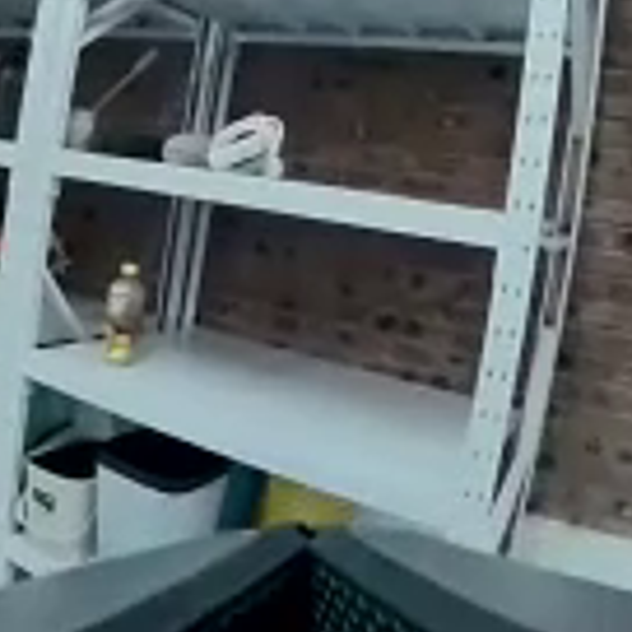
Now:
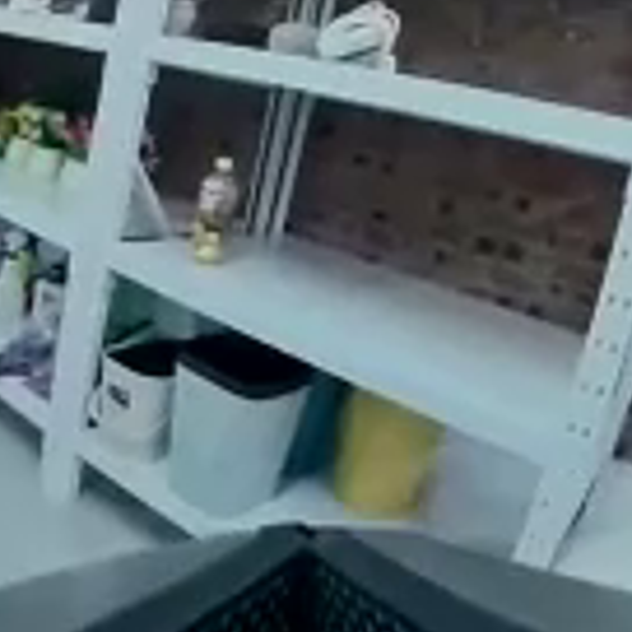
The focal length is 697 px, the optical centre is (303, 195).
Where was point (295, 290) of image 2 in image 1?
[206, 383]
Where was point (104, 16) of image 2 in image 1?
[6, 132]
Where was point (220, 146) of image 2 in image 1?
[125, 253]
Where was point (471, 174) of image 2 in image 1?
[366, 258]
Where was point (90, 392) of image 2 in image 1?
[15, 497]
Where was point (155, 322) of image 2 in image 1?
[74, 425]
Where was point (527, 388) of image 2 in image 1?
[430, 458]
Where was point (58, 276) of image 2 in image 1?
out of view
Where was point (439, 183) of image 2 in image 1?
[337, 269]
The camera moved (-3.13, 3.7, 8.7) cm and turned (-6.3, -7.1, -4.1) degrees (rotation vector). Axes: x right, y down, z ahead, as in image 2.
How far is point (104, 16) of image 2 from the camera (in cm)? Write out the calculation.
Same point in image 1: (6, 132)
Lens distortion: too large to triangulate
Depth by eye ≈ 146.3 cm
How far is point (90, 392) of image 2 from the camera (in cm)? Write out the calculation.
Same point in image 1: (15, 497)
Lens distortion: too large to triangulate
Depth by eye ≈ 140.3 cm
